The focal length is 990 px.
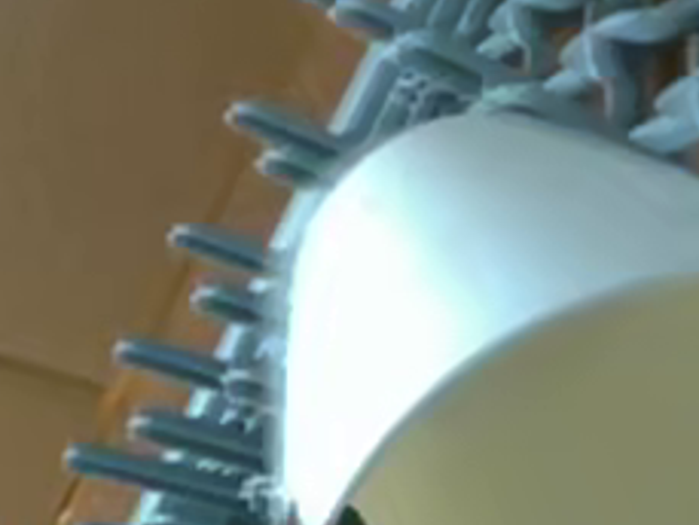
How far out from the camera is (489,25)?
373 millimetres

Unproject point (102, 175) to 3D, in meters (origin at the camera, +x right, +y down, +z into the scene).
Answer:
(-0.156, -0.055, 0.612)

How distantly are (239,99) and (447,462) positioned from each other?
1.657 ft

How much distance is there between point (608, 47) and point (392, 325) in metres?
0.204

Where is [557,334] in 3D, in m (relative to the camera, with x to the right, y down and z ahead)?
(0.027, 0.009, 0.131)

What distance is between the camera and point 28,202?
60.7 cm

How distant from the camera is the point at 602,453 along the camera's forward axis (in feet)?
0.450

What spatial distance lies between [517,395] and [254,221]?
45.5cm

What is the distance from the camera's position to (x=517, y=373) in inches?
5.21

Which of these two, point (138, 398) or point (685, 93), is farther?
point (138, 398)

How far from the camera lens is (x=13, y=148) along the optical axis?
0.588 metres

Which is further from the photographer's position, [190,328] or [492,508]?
[190,328]

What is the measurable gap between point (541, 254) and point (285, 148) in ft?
0.805

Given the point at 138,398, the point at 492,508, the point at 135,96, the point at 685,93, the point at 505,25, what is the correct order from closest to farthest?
1. the point at 492,508
2. the point at 685,93
3. the point at 505,25
4. the point at 135,96
5. the point at 138,398

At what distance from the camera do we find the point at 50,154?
59.6 cm

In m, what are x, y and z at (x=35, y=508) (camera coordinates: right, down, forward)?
(-0.230, 0.179, 0.712)

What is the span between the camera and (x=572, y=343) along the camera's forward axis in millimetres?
132

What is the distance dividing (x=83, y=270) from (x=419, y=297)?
54.5cm

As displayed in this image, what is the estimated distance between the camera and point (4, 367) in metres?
0.654

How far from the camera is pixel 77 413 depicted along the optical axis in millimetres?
685

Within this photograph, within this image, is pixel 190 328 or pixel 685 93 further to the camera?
pixel 190 328

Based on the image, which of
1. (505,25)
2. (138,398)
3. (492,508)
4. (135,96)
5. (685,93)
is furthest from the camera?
(138,398)
